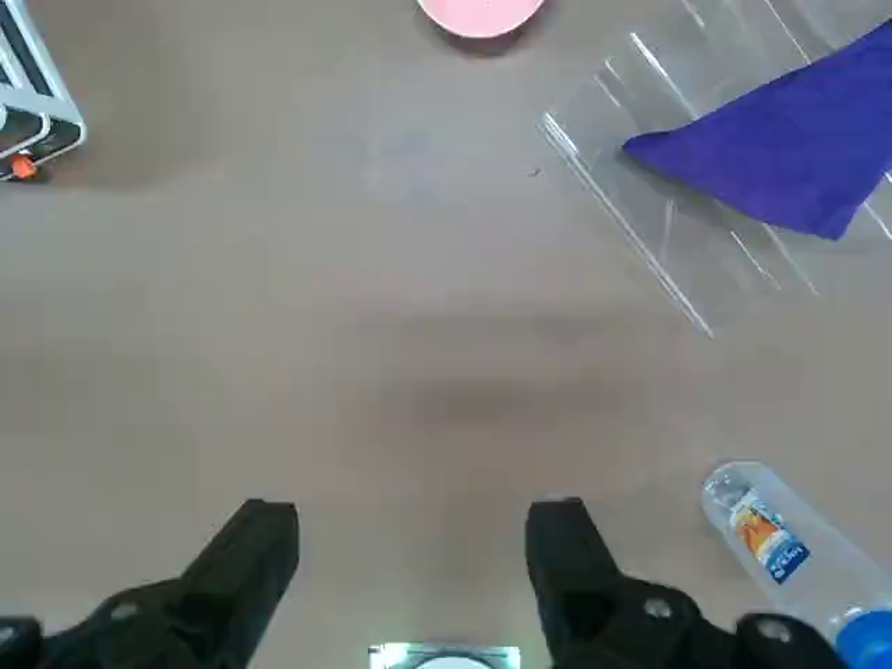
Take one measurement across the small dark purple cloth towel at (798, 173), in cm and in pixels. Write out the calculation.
True size ≈ 14.7 cm
Opposite edges: (759, 88), (828, 237)
Apparent size = sqrt((828 - 759)^2 + (237 - 88)^2) = 164 px
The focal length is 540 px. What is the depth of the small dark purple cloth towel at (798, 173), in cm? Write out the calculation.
Distance from the camera = focal length * true size / apparent size = 540 * 14.7 / 164 = 48.4 cm
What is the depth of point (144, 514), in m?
0.679
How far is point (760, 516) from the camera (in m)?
0.532
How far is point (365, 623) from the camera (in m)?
0.698
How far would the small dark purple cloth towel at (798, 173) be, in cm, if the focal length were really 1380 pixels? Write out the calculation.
Distance from the camera = focal length * true size / apparent size = 1380 * 14.7 / 164 = 123.7 cm
